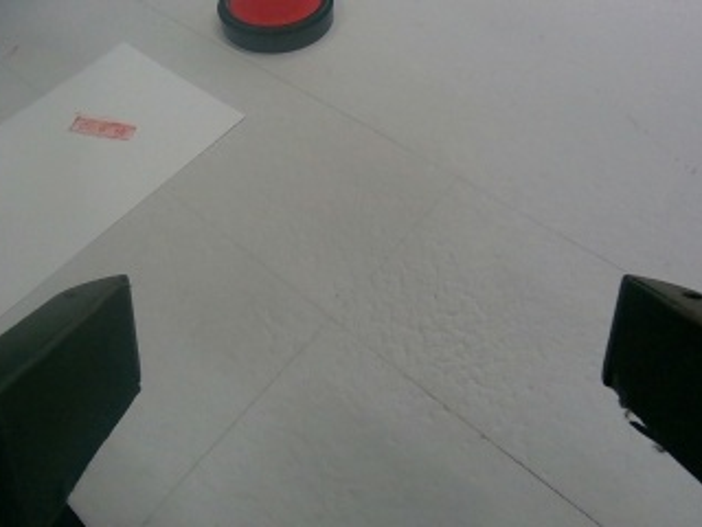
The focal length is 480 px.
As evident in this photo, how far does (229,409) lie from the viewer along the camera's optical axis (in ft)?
0.563

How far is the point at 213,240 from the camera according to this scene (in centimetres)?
20.8

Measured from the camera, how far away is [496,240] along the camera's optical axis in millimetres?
208

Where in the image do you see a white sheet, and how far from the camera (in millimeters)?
[60,165], 230 millimeters

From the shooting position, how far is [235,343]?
18.4 cm

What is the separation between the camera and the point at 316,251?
205 millimetres

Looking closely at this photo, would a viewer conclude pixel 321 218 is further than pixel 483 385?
Yes

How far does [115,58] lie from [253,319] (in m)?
0.192

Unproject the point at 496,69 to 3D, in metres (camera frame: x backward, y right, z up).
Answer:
(-0.264, 0.079, 0.106)

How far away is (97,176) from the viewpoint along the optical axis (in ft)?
0.743

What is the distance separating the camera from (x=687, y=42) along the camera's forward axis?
273 mm

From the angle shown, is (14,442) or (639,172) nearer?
(14,442)

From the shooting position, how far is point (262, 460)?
163 millimetres

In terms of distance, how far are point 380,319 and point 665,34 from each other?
241 mm

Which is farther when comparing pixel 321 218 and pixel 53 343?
pixel 321 218

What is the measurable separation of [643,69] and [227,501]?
290 millimetres

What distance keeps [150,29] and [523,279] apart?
0.260 metres

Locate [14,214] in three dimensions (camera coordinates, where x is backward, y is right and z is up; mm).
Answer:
(-216, -160, 23)
